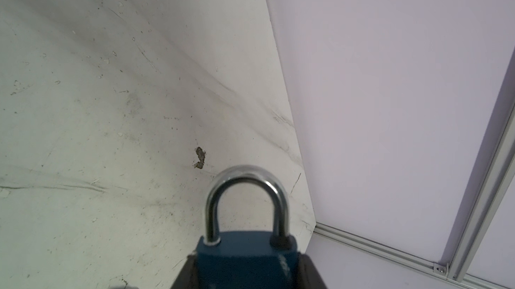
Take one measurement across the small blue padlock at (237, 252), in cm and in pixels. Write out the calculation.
Real size: about 3.7 cm
Edges: (196, 250), (297, 255)
Size in pixels = sqrt((297 - 196)^2 + (255 - 250)^2) = 101 px
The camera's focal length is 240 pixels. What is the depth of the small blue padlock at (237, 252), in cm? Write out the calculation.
Depth = focal length * real size / size in pixels = 240 * 3.7 / 101 = 8.8 cm
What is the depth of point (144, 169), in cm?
27.9
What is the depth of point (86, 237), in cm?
23.6
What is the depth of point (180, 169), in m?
0.321
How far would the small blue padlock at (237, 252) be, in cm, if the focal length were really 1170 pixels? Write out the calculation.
Depth = focal length * real size / size in pixels = 1170 * 3.7 / 101 = 42.9 cm
